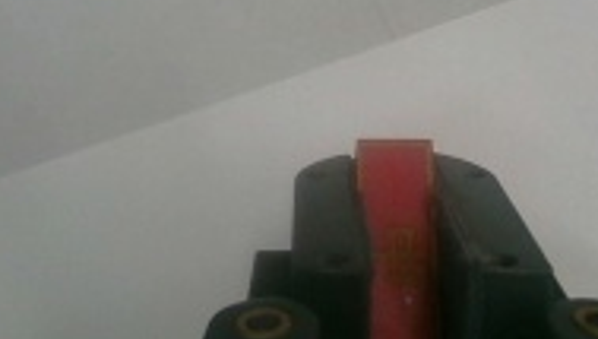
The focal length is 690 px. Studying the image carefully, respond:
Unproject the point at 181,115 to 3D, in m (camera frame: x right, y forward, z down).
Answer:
(-0.025, 0.150, -0.012)

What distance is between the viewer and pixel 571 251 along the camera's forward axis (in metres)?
0.13

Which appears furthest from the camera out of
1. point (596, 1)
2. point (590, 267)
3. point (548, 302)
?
point (596, 1)

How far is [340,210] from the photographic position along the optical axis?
91 mm

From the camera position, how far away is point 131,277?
0.450ft

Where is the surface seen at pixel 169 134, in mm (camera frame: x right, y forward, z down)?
(-27, 148, -7)

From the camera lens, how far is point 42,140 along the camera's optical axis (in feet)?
0.50

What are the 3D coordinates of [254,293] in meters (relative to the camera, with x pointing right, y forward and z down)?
(-0.005, 0.082, 0.015)

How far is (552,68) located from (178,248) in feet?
0.28

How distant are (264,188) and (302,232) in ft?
0.18

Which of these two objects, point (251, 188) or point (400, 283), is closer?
point (400, 283)

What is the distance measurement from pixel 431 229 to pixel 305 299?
25mm

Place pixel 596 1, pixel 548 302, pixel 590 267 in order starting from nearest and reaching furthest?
pixel 548 302
pixel 590 267
pixel 596 1

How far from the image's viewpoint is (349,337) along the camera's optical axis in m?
0.08

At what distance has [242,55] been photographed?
0.504ft

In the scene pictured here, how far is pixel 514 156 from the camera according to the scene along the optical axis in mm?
136

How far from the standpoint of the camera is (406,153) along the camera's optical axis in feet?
0.34

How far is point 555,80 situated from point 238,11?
71mm

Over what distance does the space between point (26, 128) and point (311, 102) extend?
0.06m

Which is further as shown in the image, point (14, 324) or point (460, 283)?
point (14, 324)

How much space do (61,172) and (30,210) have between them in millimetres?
10

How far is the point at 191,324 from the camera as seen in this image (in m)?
0.13

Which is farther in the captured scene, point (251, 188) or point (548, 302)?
point (251, 188)
